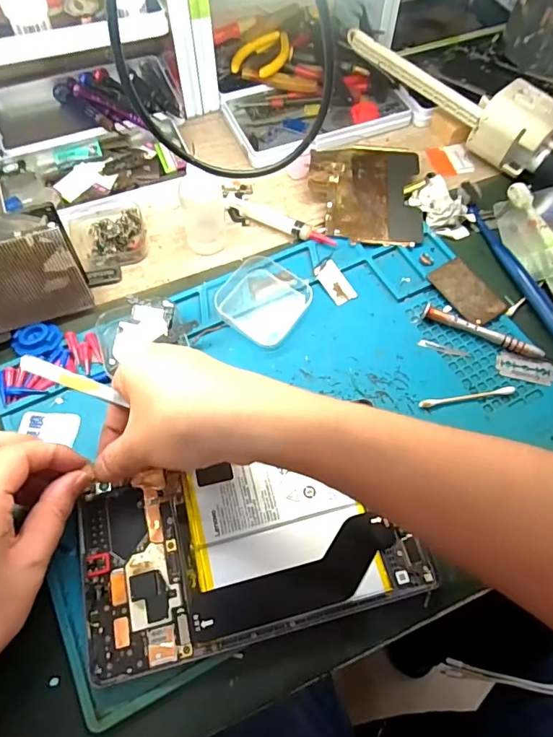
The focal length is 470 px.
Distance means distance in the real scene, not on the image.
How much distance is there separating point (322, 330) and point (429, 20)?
0.460 metres

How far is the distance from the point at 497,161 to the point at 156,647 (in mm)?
483

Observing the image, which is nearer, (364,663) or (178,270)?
(178,270)

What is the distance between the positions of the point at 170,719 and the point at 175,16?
523 mm

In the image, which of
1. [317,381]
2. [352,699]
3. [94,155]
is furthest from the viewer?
[352,699]

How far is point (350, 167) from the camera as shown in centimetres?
44.2

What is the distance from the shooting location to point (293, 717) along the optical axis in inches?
17.13

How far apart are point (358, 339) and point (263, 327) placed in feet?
0.246

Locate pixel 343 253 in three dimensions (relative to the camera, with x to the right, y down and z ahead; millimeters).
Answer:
(57, -99, 404)

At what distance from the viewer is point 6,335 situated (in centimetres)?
35.5

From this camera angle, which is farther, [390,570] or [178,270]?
[178,270]

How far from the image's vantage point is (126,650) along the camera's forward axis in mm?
261

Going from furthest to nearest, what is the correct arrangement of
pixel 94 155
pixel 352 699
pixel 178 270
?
pixel 352 699 → pixel 94 155 → pixel 178 270

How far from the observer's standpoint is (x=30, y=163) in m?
0.455

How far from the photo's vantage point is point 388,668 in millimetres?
901

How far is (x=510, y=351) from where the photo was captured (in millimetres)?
362

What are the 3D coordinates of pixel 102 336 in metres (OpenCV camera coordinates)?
(-0.132, -0.025, 0.353)

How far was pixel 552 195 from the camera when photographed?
16.51 inches

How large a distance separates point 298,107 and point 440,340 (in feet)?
1.008

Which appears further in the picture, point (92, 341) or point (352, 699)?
point (352, 699)

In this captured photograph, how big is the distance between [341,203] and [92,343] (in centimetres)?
24.6

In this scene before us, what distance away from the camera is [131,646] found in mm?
262

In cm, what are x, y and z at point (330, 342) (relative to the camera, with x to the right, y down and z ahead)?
(4.2, -2.0, 36.6)
